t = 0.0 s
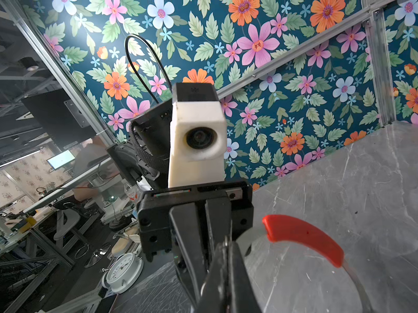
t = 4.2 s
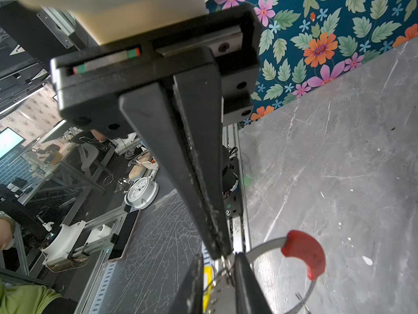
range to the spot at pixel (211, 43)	9.1 centimeters
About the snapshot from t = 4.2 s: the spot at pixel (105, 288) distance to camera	57.7 centimeters
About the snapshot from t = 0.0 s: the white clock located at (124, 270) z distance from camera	66.2 centimeters
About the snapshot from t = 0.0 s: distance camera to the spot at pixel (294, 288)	37.4 centimeters
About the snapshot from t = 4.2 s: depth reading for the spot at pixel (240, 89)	11.6 centimeters
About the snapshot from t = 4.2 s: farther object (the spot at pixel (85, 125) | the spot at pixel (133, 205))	The spot at pixel (133, 205)
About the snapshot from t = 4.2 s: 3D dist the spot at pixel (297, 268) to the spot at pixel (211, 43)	37.1 centimeters
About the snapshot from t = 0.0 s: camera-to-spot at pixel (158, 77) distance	65.4 centimeters
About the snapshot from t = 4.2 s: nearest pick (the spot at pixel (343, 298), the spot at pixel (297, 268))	The spot at pixel (343, 298)
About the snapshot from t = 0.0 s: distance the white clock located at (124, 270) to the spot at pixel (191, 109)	73.8 centimeters
